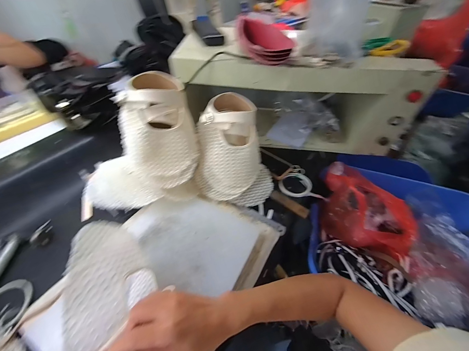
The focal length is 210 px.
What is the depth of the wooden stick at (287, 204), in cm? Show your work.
Opposite edges: (271, 192), (308, 215)
Physical size ~ 11.3 cm
Apparent size = sqrt((308 - 271)**2 + (215 - 192)**2) = 44 px
Depth = focal length * physical size / apparent size = 210 * 11.3 / 44 = 53.9 cm
